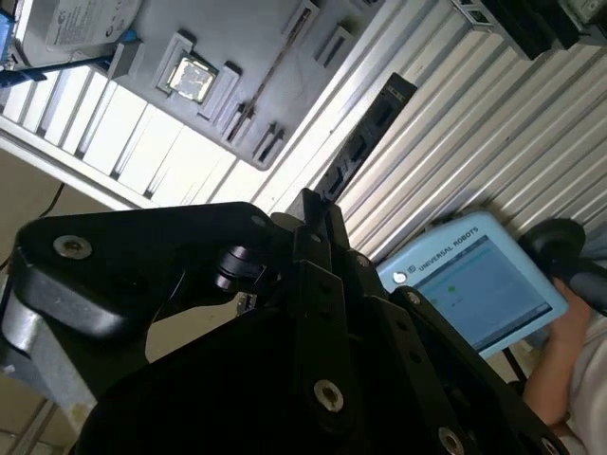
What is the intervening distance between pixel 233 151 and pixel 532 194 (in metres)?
0.343

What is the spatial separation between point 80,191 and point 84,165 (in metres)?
0.037

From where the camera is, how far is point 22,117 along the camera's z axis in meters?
0.372

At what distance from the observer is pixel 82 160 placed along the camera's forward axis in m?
0.398

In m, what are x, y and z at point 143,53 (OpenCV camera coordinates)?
(-0.144, -0.157, 0.337)

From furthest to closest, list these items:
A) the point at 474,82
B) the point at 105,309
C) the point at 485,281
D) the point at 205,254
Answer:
the point at 485,281
the point at 474,82
the point at 205,254
the point at 105,309

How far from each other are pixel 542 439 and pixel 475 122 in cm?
36.8

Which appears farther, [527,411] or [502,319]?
[502,319]

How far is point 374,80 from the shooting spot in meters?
0.362

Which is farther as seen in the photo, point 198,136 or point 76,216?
point 198,136

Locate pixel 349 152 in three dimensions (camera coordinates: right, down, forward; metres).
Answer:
(0.018, -0.029, 0.143)

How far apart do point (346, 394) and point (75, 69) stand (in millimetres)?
405

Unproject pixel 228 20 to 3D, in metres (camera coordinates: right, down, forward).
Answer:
(-0.065, -0.181, 0.326)

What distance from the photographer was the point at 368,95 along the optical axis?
369 millimetres

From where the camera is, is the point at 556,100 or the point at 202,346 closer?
the point at 202,346

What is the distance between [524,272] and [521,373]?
0.580 m

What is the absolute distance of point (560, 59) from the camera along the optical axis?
35.5cm

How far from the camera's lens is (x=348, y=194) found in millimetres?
425

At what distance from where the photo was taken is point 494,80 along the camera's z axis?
36.5 cm

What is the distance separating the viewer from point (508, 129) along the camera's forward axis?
1.276 feet

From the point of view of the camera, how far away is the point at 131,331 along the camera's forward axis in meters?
0.067

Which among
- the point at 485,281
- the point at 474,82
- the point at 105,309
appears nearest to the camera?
the point at 105,309

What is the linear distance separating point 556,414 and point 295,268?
1044mm
